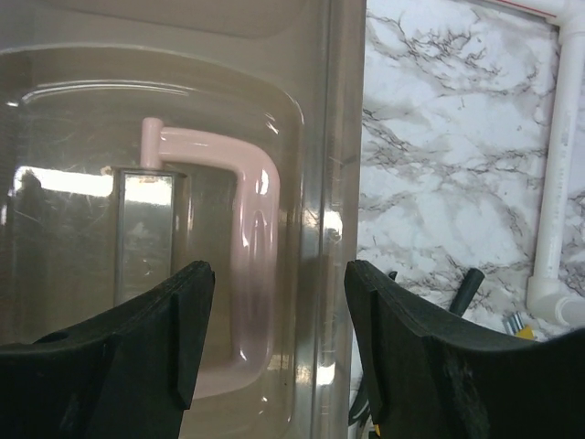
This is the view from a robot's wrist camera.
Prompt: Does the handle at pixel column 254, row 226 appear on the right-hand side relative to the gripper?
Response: No.

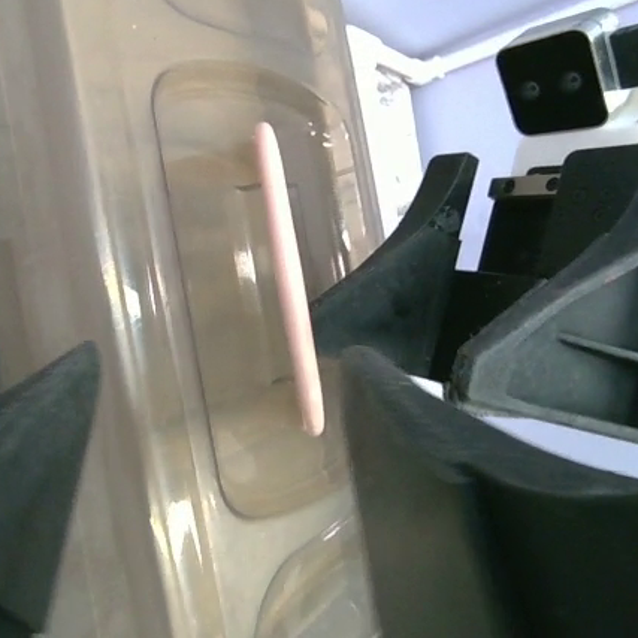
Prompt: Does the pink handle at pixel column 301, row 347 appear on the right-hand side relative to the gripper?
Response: Yes.

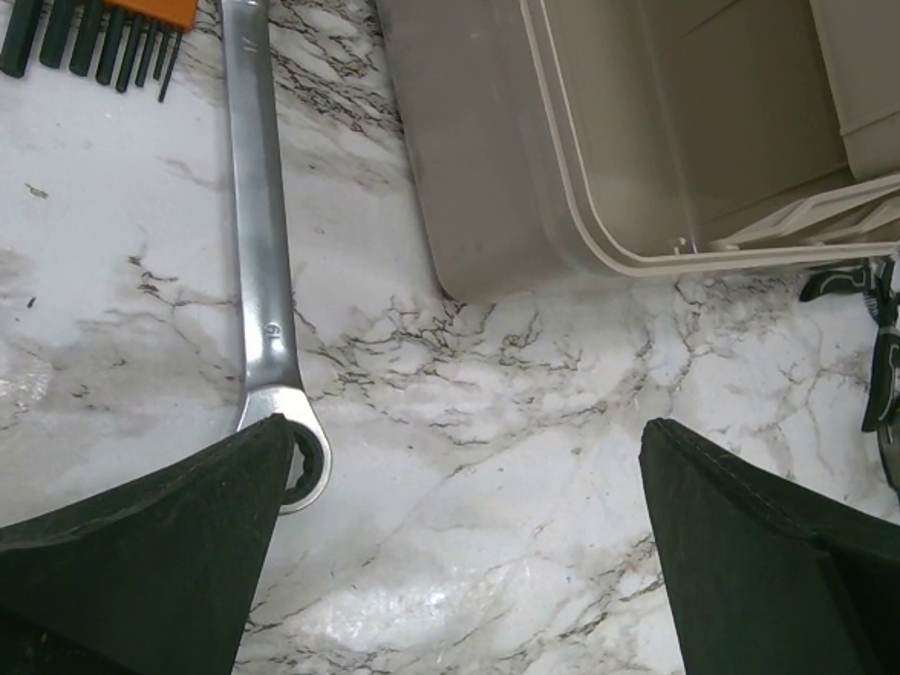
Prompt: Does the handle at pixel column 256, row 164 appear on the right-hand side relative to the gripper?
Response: No.

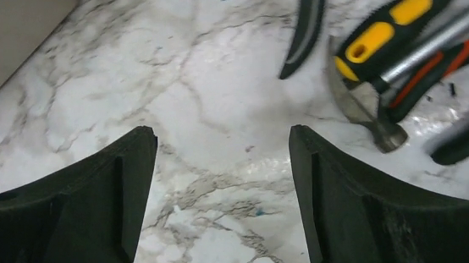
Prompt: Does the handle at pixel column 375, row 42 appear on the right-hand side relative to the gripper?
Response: Yes.

